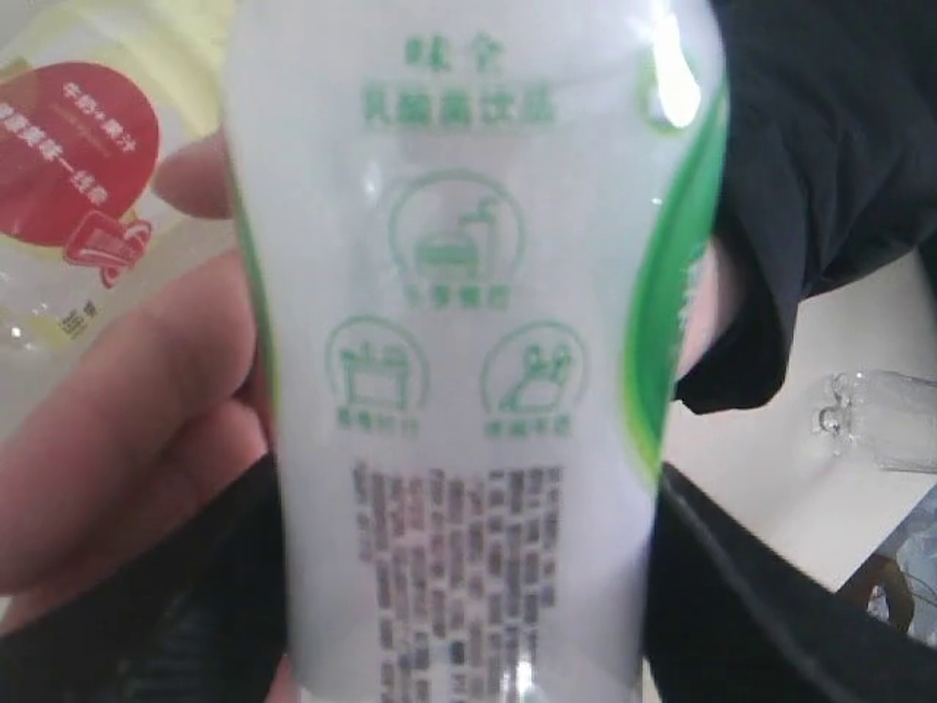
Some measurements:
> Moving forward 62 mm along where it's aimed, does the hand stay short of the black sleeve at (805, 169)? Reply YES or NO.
YES
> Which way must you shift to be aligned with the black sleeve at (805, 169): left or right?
Right
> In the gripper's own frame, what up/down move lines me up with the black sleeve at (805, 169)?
Up 37 mm
